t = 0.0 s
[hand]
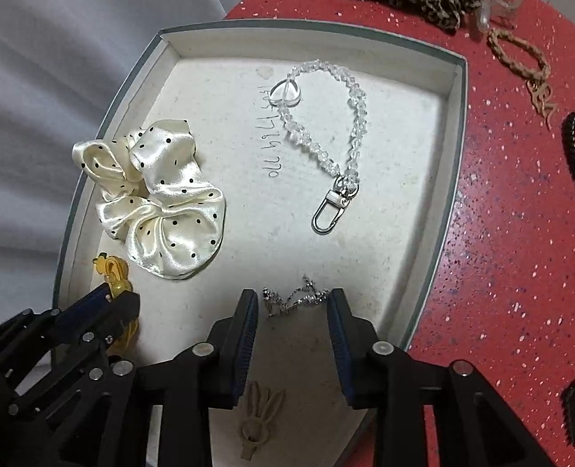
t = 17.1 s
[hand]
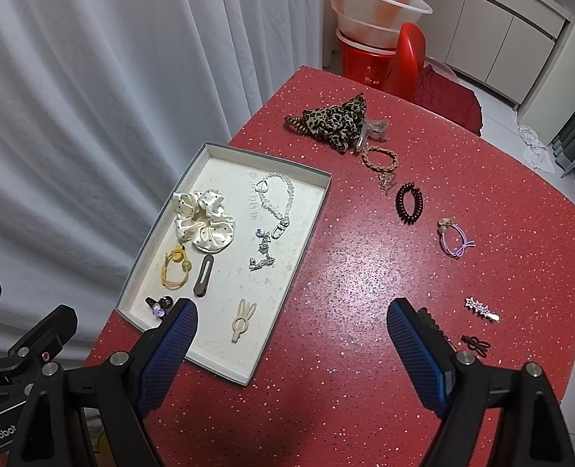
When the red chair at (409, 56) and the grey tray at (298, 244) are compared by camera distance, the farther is the red chair.
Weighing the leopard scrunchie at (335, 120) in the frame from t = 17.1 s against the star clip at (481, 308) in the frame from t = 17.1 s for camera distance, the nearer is the star clip.
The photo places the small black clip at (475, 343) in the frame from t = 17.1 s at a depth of 28.3 cm.
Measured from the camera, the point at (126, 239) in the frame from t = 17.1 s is 62.4 cm away.
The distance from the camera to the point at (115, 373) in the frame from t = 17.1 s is 6.5 cm.
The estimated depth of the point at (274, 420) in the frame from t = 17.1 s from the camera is 27.7 cm.
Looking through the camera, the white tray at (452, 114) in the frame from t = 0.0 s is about 10.9 cm away.
